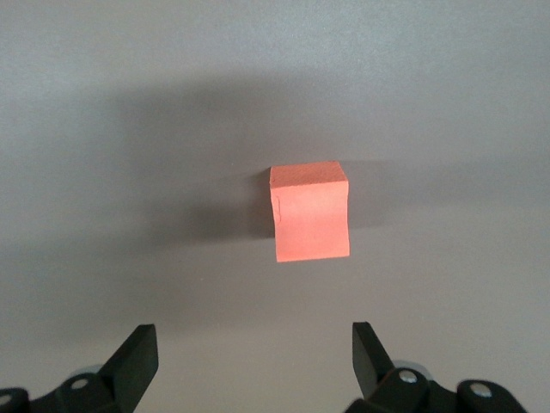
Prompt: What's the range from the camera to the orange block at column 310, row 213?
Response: 259 millimetres

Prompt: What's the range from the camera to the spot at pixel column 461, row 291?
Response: 355 millimetres

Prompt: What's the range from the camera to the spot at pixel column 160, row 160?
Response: 304 millimetres

